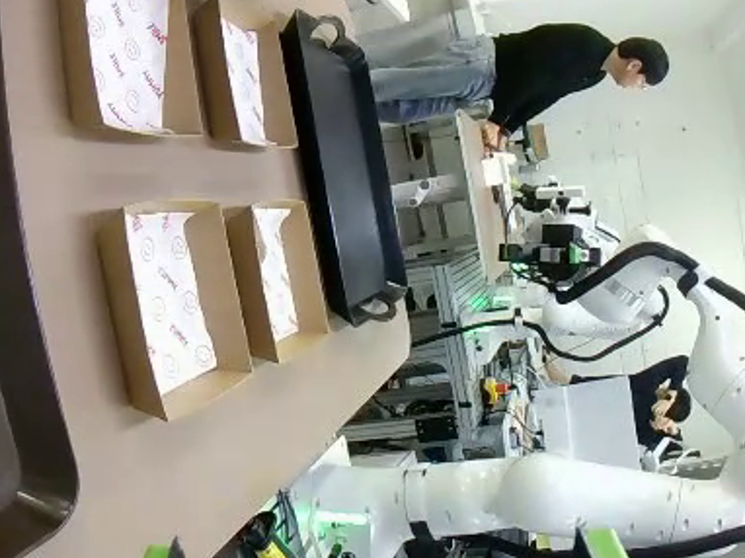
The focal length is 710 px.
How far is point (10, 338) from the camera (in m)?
0.334
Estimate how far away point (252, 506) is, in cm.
58.6
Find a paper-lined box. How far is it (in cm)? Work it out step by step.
Position in the image: (164, 256)
Edges: (155, 202), (195, 409)
Size in pixels = √((195 − 155)² + (409 − 202)²) = 211 px
Real size ≈ 15.6 cm
Depth = focal length × real size ÷ size in pixels = 710 × 15.6 ÷ 211 = 52.5 cm
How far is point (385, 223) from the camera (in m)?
1.045
